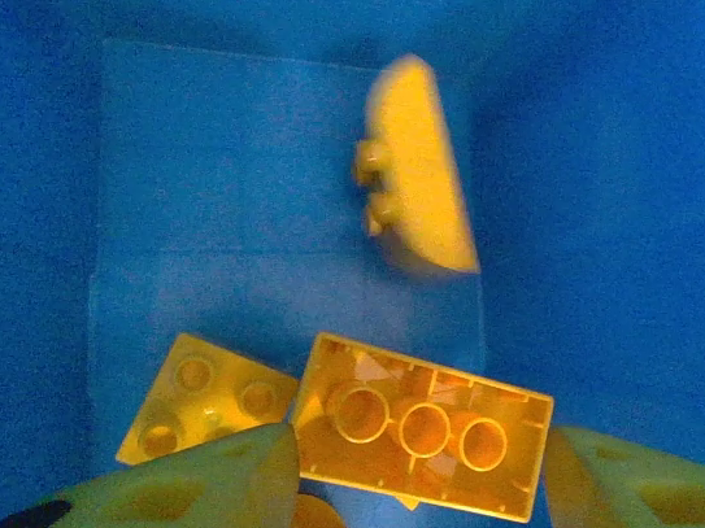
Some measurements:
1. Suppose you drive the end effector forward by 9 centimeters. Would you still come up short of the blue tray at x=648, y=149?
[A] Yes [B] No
[B]
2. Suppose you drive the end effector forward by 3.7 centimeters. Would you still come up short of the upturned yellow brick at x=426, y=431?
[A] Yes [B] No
[B]
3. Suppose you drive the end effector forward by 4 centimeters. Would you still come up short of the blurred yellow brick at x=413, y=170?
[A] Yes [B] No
[A]
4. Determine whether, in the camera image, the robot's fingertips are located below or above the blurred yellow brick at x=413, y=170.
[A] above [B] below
[B]
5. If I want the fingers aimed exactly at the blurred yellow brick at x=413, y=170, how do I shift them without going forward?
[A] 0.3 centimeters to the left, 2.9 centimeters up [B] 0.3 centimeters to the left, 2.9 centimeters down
[A]
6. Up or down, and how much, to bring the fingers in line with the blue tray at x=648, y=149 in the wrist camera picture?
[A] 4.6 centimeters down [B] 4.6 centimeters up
[B]
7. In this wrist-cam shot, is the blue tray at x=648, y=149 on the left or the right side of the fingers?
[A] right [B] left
[A]
